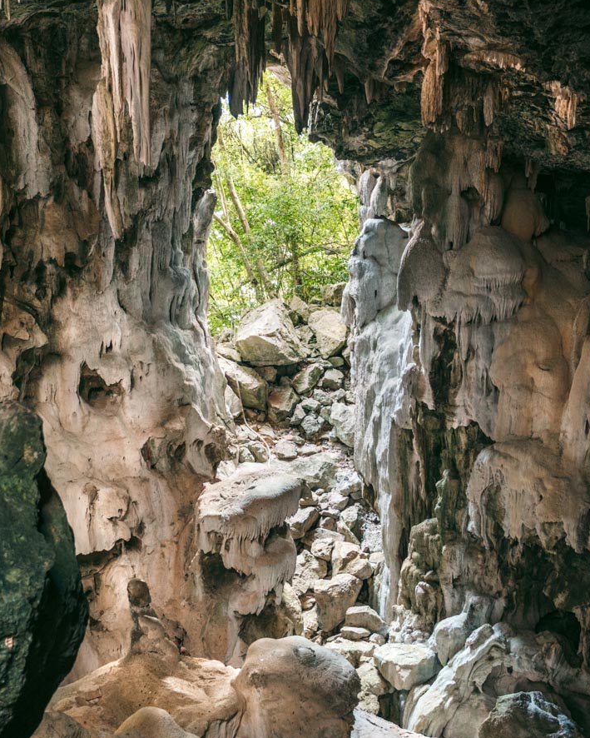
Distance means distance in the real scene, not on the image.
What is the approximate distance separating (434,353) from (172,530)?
3.36 meters

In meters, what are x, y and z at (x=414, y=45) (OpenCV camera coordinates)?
(0.86, -2.32, 5.71)

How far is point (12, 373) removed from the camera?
7208 millimetres

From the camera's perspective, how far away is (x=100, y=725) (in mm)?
5376

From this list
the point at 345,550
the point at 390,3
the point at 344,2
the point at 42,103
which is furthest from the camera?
the point at 345,550

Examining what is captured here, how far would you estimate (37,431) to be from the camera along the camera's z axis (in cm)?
281

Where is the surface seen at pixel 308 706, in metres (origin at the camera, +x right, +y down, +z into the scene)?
(0.09, 2.18, 5.06)

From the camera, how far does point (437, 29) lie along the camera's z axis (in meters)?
4.64

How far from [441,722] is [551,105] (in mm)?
5343

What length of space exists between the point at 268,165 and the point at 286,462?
616 centimetres

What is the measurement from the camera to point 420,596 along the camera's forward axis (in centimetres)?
850

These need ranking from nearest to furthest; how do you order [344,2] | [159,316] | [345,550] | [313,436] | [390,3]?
[344,2] → [390,3] → [159,316] → [345,550] → [313,436]

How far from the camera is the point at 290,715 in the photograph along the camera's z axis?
506cm

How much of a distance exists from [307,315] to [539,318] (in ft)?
23.9

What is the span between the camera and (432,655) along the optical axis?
7920 mm

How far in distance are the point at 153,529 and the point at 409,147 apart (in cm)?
501

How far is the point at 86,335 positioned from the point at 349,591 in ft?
15.1

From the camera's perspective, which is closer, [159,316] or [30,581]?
[30,581]

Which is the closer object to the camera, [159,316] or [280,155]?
[159,316]

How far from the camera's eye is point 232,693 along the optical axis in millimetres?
5564

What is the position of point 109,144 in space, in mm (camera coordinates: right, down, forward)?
(-1333, -1611, 5732)

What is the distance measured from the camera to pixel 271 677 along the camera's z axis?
17.2 ft

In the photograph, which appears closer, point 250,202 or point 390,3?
point 390,3
